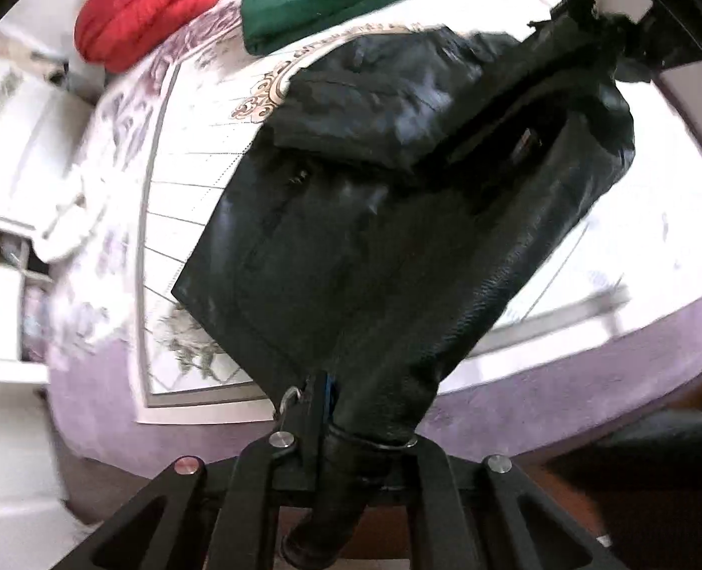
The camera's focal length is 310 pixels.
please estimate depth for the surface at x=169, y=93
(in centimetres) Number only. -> 50.6
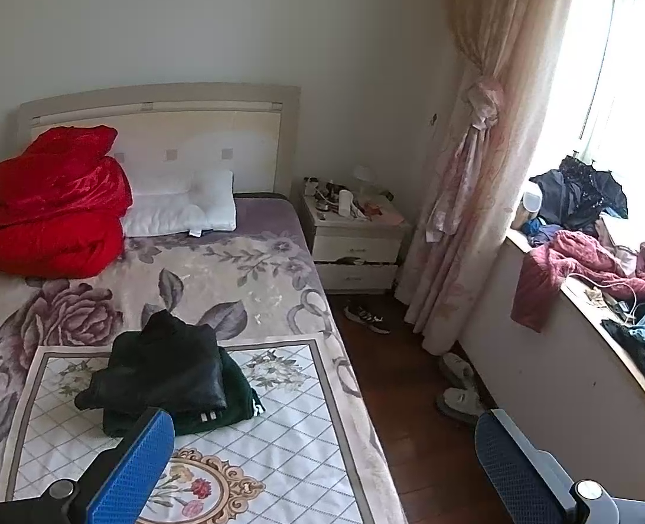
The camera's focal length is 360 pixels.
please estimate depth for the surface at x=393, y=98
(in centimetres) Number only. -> 192.0
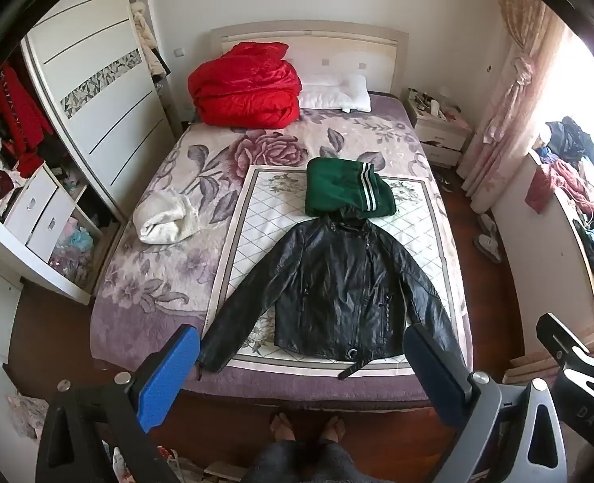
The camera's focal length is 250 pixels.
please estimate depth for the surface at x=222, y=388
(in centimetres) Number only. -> 59.8
